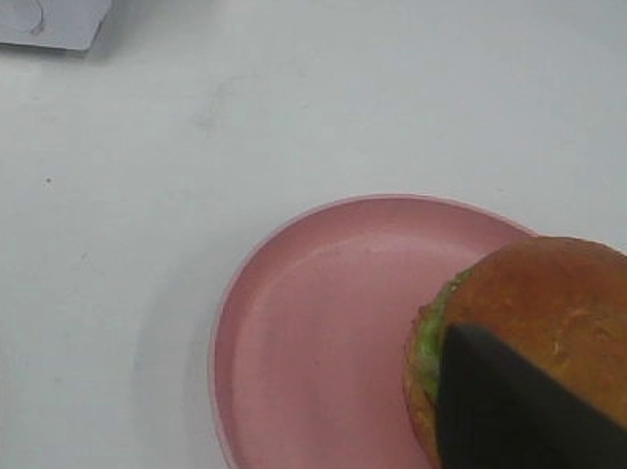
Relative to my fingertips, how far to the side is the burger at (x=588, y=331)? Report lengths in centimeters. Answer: 13.8 to the right
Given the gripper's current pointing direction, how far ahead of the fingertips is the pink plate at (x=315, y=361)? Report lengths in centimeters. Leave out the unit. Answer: 22.5
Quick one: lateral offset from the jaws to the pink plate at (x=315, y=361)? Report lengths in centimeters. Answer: 5.1 to the right
